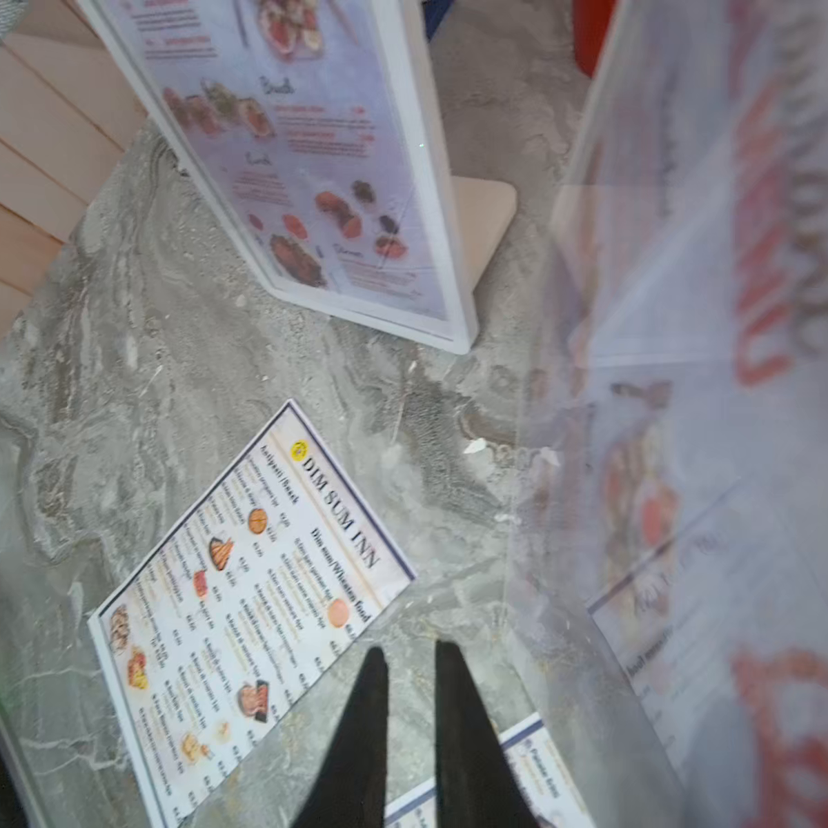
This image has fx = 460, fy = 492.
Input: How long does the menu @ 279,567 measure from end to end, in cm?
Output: 21
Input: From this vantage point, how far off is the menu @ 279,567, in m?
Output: 0.29
